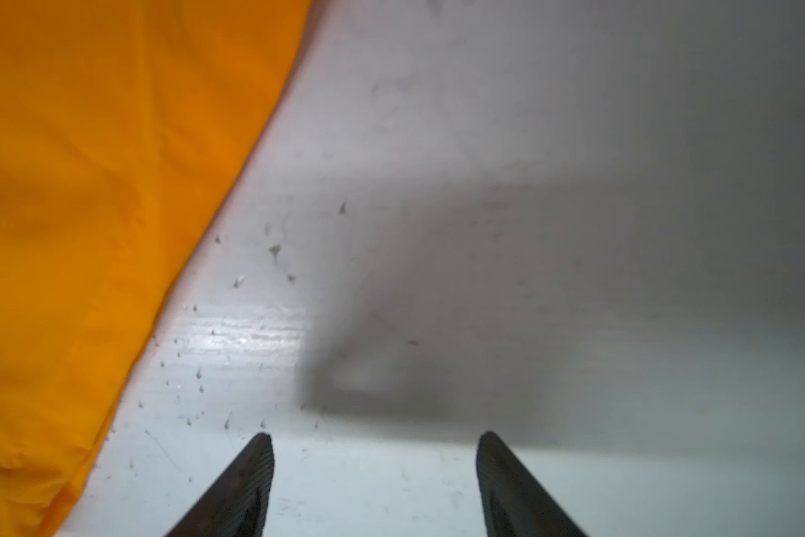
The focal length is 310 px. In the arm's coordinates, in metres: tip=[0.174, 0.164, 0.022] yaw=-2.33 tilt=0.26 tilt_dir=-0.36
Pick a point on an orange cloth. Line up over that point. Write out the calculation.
Orange cloth: pixel (106, 104)
Spot straight below the gripper: (377, 408)
Offset right in the picture ≈ -0.073 m
Offset up in the picture ≈ 0.092 m
Picture right, in the arm's axes = (cos(yaw), sin(yaw)) = (cos(-2.33), sin(-2.33)) = (-0.688, -0.725)
Picture up, in the arm's axes = (-sin(yaw), cos(yaw)) = (0.725, -0.688)
Move = offset right * picture right + offset up * picture up = -0.073 * (-0.688, -0.725) + 0.092 * (0.725, -0.688) = (0.117, -0.010) m
New position = tip + move = (0.174, 0.164) + (0.117, -0.010) = (0.291, 0.154) m
Distance to move = sqrt(0.117^2 + (-0.010)^2) = 0.117 m
Lined up before the move (within 0.02 m)? 0.117 >= 0.02, so no
